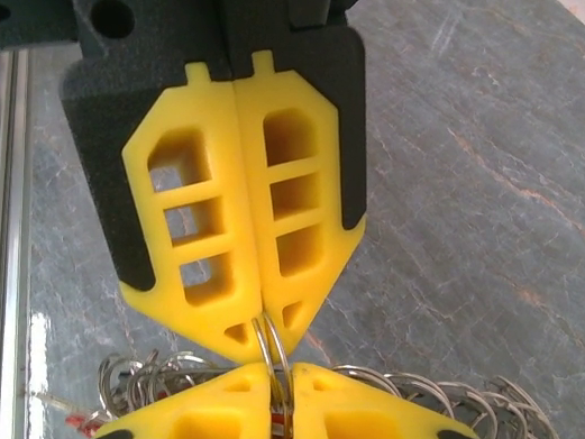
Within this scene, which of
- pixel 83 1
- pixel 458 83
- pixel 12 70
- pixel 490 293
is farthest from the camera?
pixel 458 83

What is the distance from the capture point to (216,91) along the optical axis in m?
0.075

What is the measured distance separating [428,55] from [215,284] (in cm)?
50.5

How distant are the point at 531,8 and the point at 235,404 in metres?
0.735

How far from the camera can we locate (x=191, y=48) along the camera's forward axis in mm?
72

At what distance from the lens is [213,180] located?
0.079 meters

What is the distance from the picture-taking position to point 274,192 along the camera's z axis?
10.0 centimetres

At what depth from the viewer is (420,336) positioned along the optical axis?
313mm

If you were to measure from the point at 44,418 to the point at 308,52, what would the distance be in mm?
269

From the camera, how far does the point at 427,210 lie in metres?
0.382

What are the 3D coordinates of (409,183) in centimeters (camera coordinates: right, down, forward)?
(10.5, -3.2, 39.6)

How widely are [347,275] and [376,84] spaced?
23.8 centimetres

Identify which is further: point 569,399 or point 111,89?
point 569,399

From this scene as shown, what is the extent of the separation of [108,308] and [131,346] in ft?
0.106

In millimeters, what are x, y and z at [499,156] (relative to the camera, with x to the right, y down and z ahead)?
(203, -62, 434)

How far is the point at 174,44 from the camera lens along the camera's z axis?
0.071m

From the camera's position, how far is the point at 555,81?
525 mm

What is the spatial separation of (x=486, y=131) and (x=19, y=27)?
45.5cm

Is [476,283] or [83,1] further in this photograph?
[476,283]

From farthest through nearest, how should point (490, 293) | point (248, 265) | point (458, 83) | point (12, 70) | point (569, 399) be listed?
point (458, 83) > point (12, 70) > point (490, 293) > point (569, 399) > point (248, 265)

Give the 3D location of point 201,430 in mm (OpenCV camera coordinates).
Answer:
(-15, 35, 73)

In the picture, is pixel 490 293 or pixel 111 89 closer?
pixel 111 89

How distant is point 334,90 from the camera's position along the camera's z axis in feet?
0.276
